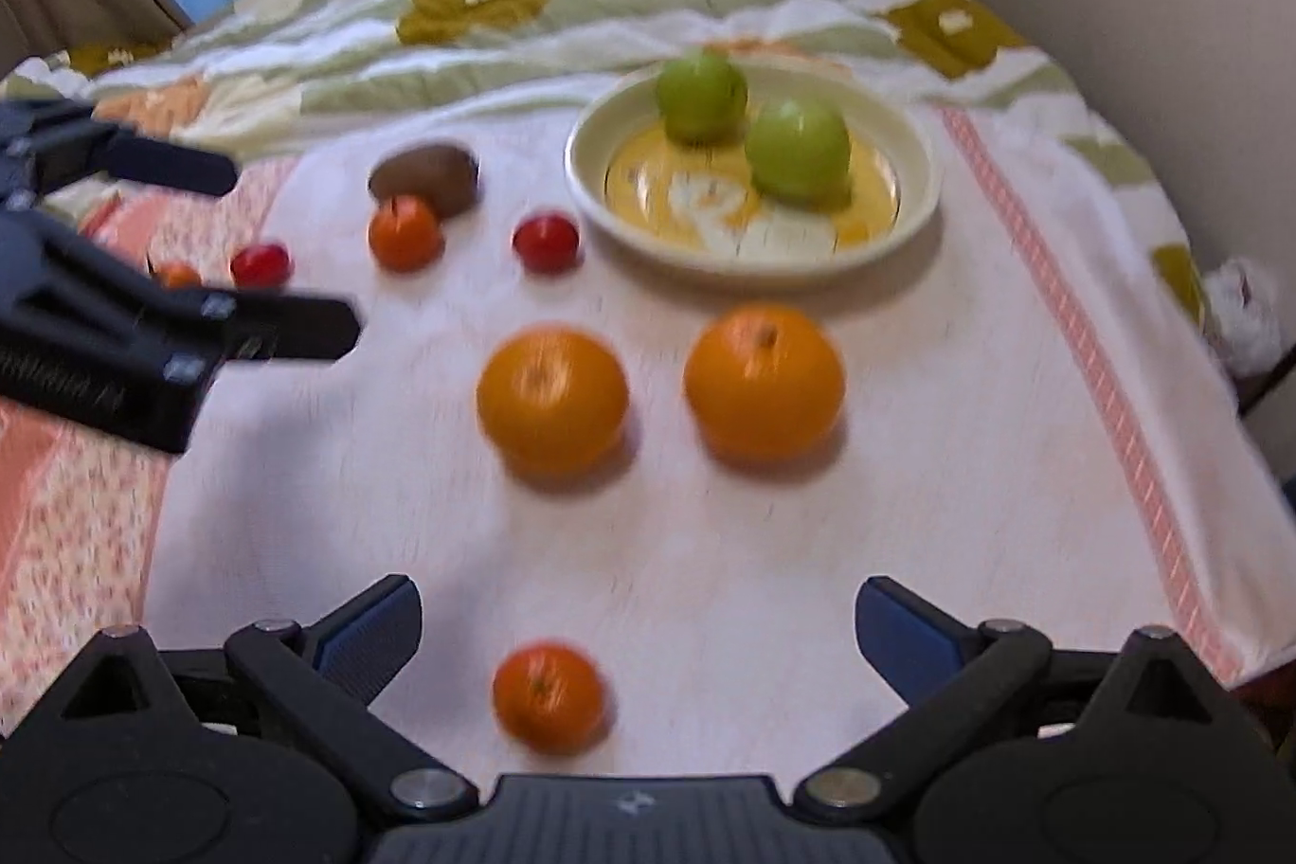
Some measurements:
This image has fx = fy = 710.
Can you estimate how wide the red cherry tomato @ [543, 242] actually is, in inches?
The width of the red cherry tomato @ [543, 242] is 1.3in.
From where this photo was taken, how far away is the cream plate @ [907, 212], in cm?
The estimated depth of the cream plate @ [907, 212] from the camera is 33.8cm.
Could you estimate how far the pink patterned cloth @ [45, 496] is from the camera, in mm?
From where the picture was taken, the pink patterned cloth @ [45, 496] is about 291mm away.
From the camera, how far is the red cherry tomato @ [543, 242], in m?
In camera coordinates, the red cherry tomato @ [543, 242] has a depth of 0.339m.
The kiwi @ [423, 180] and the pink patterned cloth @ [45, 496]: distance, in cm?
The segment joining the kiwi @ [423, 180] and the pink patterned cloth @ [45, 496] has a length of 28.4cm.
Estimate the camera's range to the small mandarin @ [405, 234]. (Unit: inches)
The camera is separated from the small mandarin @ [405, 234] by 13.8in.
